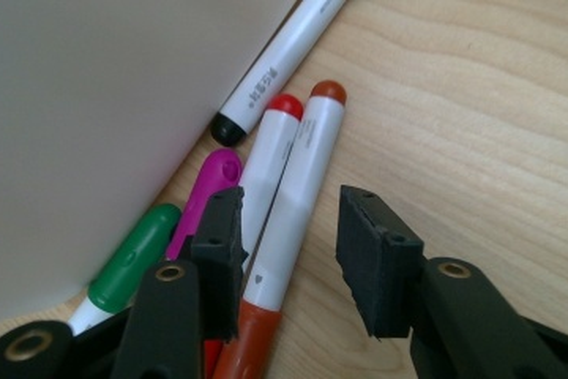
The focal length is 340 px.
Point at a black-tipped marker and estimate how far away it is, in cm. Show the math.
Position in the image: (275, 70)
Edge pixels: (260, 55), (288, 76)
Apparent span = sqrt((288 - 260)^2 + (76 - 55)^2) = 35 px
Physical span: about 1.4 cm
Depth = focal length * physical span / apparent span = 340 * 1.4 / 35 = 13.6 cm
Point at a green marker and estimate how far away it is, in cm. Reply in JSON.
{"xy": [131, 258], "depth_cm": 13.1}
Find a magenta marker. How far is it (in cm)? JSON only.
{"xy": [209, 182], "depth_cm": 12.9}
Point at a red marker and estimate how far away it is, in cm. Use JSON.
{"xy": [272, 150], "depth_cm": 12.9}
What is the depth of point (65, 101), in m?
0.084
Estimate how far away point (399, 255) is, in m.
0.069
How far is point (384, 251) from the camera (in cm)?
7.1
